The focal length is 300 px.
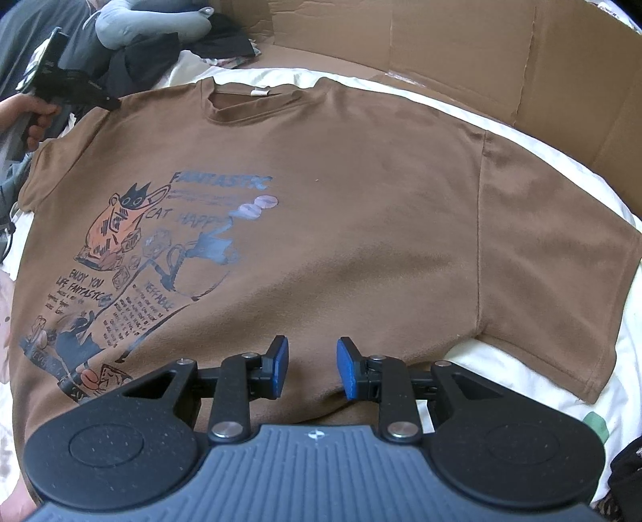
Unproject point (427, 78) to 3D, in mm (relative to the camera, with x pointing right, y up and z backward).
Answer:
(159, 275, -337)

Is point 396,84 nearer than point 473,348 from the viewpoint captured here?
No

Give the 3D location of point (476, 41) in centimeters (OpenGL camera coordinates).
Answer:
(19.2, 27.6, -23.5)

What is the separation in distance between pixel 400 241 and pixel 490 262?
0.07 meters

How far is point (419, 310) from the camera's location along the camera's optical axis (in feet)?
0.58

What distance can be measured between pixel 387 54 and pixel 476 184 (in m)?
0.29

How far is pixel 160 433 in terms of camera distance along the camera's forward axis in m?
0.05

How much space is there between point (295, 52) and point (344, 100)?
291 millimetres

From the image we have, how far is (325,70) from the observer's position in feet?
1.31

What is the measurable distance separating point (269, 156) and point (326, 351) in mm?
186

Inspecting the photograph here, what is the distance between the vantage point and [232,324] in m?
0.19

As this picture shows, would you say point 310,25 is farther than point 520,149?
Yes

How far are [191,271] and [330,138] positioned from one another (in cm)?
17.6

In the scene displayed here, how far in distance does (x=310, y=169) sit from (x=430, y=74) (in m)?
0.26

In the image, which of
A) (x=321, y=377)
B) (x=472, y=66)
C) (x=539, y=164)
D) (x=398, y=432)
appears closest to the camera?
(x=398, y=432)

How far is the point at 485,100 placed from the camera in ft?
0.96

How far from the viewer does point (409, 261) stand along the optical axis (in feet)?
0.64

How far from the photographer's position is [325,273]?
7.69 inches

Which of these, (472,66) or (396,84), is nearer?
(472,66)

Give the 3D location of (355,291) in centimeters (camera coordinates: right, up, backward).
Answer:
(2.5, -1.2, -18.7)

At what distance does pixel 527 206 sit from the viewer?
208mm

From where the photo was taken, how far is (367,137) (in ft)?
0.86

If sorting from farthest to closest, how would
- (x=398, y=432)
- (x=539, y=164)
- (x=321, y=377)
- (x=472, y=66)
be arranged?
(x=472, y=66) > (x=539, y=164) > (x=321, y=377) > (x=398, y=432)
